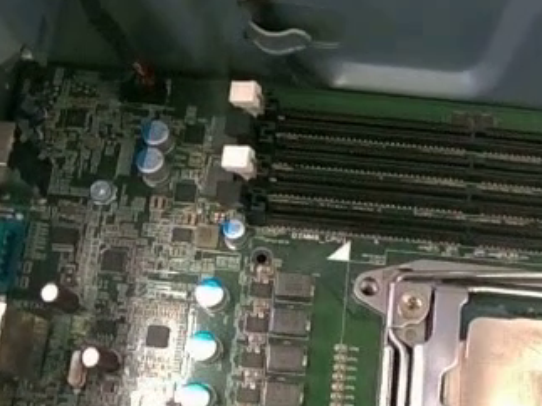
What's the range from the camera to the cpu cover at (406, 378)? No need to be exact. 7 inches
Can you tell if the surface at (224, 331) is more than 20 inches away from the camera? True or false? false
Please report the distance between the lens and the surface at (193, 146). No need to be exact. 8 inches
Looking at this photo, what's the depth of the surface at (537, 178)? No need to be exact. 8 inches
Estimate the camera's range to the surface at (507, 208). No need to be exact. 8 inches
How far is the surface at (438, 119) from me, looking through this camera? No need to be exact. 8 inches
